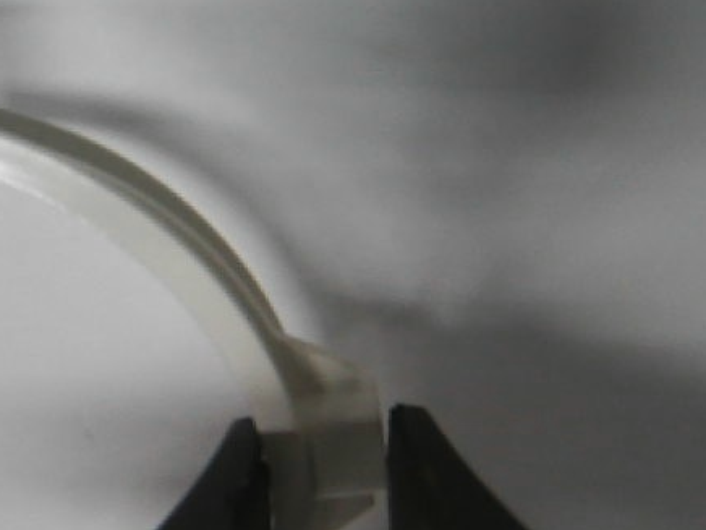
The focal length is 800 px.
In three-dimensional space, how far apart are the surface at 378,64 and the surface at 638,482 (cm)? Answer in JSON.
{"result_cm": 9.2}
Is the surface at 378,64 at less than 19 centimetres from the camera? Answer in JSON.
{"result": true}
I'd like the distance from the camera to the surface at 606,519. I need it in cm. Answer in JSON.
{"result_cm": 15.6}
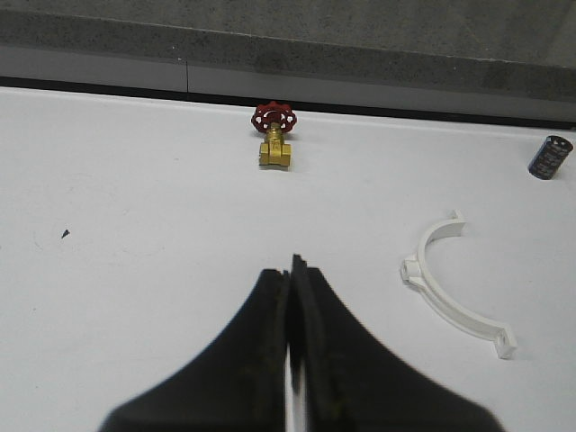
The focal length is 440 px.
In three-dimensional space, how far apart are the surface at 178,272 and the surface at 385,34 (cm)? Answer in JSON.
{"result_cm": 38.5}
Is the surface at 113,358 at less than 14 centimetres from the camera? Answer in JSON.
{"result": false}
I'd like the distance from the camera to the surface at 178,272. I need it in cm. Answer in JSON.
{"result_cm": 37.6}
